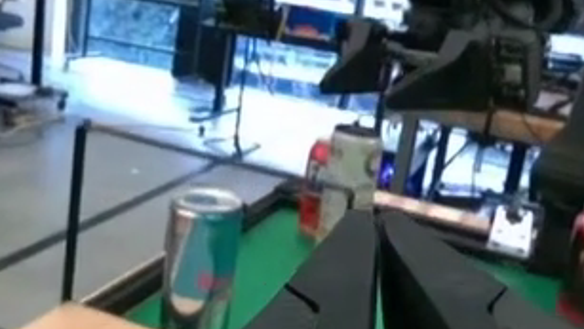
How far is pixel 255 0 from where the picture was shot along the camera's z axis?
3.498 m

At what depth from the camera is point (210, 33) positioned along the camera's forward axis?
399.8 centimetres

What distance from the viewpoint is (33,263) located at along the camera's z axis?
233.0 centimetres

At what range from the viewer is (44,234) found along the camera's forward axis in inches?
101.01

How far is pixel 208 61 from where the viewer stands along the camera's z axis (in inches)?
158.54

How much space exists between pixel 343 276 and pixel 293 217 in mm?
756

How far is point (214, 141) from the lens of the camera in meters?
3.853

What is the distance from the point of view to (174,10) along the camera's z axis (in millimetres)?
4102

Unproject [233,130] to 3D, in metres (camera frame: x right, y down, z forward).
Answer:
(-0.370, -0.222, 3.936)

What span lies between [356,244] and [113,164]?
3372mm

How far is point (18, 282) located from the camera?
2184 millimetres

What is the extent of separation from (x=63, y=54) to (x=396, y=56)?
423.4 cm

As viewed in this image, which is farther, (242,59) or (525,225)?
(242,59)

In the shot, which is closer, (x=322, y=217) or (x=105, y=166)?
(x=322, y=217)

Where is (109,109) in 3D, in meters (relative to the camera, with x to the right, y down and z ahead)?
(-1.174, -0.360, 4.012)

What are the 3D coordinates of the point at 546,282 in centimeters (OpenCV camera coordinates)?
(30.0, 13.8, 71.8)

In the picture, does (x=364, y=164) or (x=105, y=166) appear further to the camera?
(x=105, y=166)

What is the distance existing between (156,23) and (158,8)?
102mm

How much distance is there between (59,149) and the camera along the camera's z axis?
12.170 feet

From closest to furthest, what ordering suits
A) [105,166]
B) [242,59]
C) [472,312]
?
[472,312] < [105,166] < [242,59]

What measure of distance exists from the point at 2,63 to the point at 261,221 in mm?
3509

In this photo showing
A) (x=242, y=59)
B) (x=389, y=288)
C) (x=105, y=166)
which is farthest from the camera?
(x=242, y=59)

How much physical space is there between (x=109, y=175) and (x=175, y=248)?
2.827m
